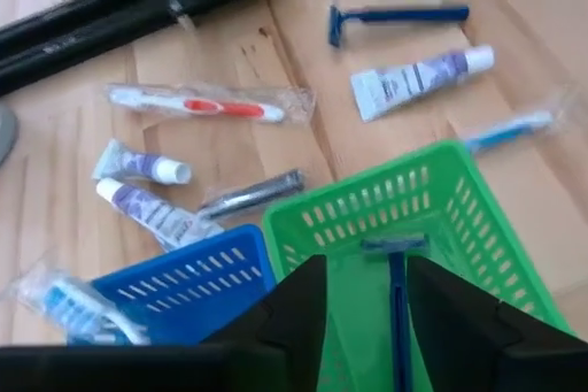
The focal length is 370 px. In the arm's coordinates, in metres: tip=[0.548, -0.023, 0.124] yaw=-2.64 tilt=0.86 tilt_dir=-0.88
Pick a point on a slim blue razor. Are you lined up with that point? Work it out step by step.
Slim blue razor: pixel (396, 299)
Spot straight below the gripper: (398, 339)
Offset right in the image ~ 0.001 m
Offset up in the image ~ 0.022 m
Image right, in the arm's axes = (cos(yaw), sin(yaw)) = (cos(-2.64), sin(-2.64)) = (-0.877, -0.481)
Image up, in the arm's axes = (-sin(yaw), cos(yaw)) = (0.481, -0.877)
Move = offset right * image right + offset up * image up = 0.001 * (-0.877, -0.481) + 0.022 * (0.481, -0.877) = (0.010, -0.020) m
Goal = tip + move = (0.548, -0.023) + (0.010, -0.020) = (0.558, -0.043) m
Distance to move = sqrt(0.010**2 + (-0.020)**2) = 0.022 m
Lined up (within 0.02 m)? 0.022 >= 0.02, so no
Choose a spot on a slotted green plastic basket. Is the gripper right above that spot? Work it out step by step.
Slotted green plastic basket: pixel (478, 230)
Spot straight below the gripper: (398, 339)
Offset right in the image ~ 0.047 m
Offset up in the image ~ 0.047 m
Image right, in the arm's axes = (cos(yaw), sin(yaw)) = (cos(-2.64), sin(-2.64)) = (-0.877, -0.481)
Image up, in the arm's axes = (-sin(yaw), cos(yaw)) = (0.481, -0.877)
Move = offset right * image right + offset up * image up = 0.047 * (-0.877, -0.481) + 0.047 * (0.481, -0.877) = (-0.019, -0.064) m
Goal = tip + move = (0.548, -0.023) + (-0.019, -0.064) = (0.529, -0.087) m
Distance to move = sqrt((-0.019)**2 + (-0.064)**2) = 0.067 m
Lined up (within 0.02 m)? 0.067 >= 0.02, so no
